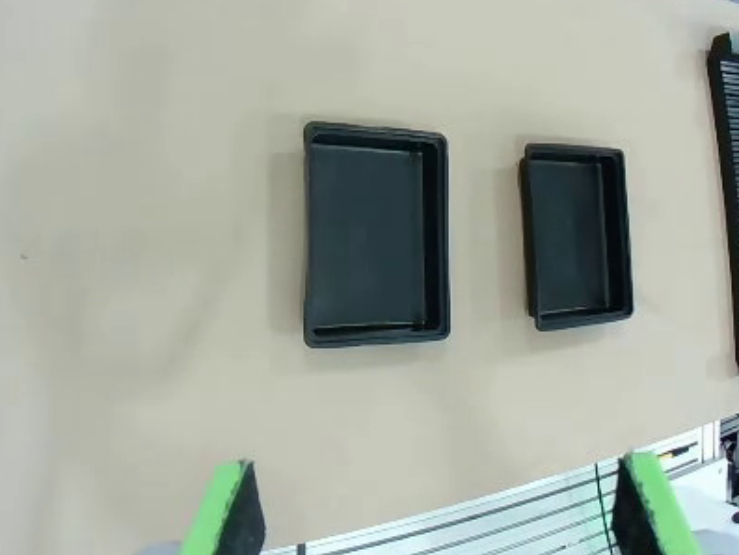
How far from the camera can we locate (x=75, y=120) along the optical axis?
506mm

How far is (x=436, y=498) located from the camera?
639mm

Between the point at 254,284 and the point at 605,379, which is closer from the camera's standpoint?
the point at 254,284

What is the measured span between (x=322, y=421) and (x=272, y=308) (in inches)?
4.42

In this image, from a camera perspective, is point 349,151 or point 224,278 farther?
point 349,151

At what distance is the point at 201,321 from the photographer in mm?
552

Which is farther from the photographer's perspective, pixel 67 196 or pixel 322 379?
pixel 322 379

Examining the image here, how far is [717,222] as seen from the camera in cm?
80.2

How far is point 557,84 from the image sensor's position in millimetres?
695

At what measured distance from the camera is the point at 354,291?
60.4cm

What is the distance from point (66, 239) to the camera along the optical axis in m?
0.506

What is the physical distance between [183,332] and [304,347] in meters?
0.108

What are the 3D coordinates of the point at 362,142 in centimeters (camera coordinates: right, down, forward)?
(-0.8, -12.1, 59.5)

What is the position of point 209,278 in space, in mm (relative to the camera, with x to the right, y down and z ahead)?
(-135, 1, 554)

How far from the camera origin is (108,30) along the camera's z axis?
1.683ft

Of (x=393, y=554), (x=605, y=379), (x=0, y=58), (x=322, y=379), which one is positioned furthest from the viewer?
(x=393, y=554)

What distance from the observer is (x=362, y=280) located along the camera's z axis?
1.992 ft

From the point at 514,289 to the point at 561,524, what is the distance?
40.7cm

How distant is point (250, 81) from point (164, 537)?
0.402 metres

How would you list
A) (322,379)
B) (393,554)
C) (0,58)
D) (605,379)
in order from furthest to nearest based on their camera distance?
(393,554)
(605,379)
(322,379)
(0,58)

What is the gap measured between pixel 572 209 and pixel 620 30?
242 millimetres

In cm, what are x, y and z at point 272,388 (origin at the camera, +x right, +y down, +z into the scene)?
(-8.5, 9.6, 57.6)

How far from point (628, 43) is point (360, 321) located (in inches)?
18.71
